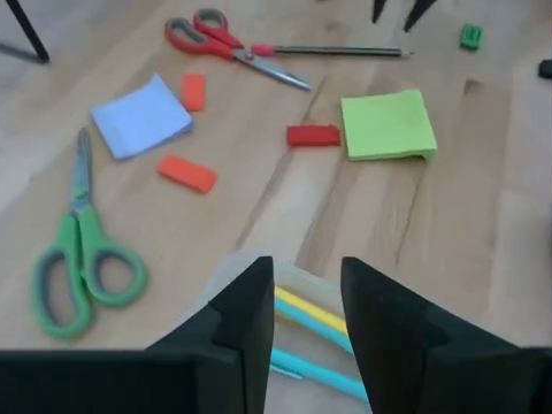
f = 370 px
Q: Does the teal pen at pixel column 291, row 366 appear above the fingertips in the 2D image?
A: No.
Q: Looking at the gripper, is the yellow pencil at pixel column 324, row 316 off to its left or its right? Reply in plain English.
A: With respect to the fingers, the yellow pencil at pixel column 324, row 316 is located on the right.
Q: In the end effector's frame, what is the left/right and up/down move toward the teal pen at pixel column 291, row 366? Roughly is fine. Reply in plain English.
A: Depth aside, aligning with the teal pen at pixel column 291, row 366 needs a move of 0 cm to the left and 11 cm down.
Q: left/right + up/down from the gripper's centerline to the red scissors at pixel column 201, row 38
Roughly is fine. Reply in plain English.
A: Lining the jaws up with the red scissors at pixel column 201, row 38 requires a translation of 9 cm to the left and 10 cm up.
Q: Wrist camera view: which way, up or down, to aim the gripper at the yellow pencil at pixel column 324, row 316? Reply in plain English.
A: Per the wrist feed, pointing the jaws at the yellow pencil at pixel column 324, row 316 needs a move down.
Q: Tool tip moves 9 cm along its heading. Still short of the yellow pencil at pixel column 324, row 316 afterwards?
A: yes
